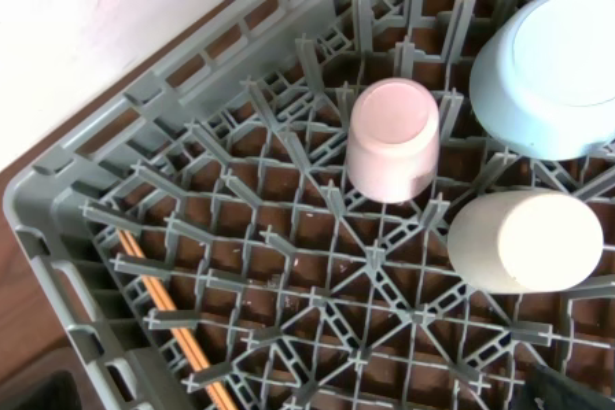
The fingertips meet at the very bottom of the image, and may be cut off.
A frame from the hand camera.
I need to line up with the white cup at (x=525, y=235). How far sideways? I need it in centimeters. Use signs: + is right.
+13.1
Measure the gap from the fingertips to the pink cup at (x=391, y=162). I need it in centimeters.
23.5
Is the white cup at (x=525, y=235) still farther away than 24 centimeters along the line the tool tip is pointing? True or false?
false
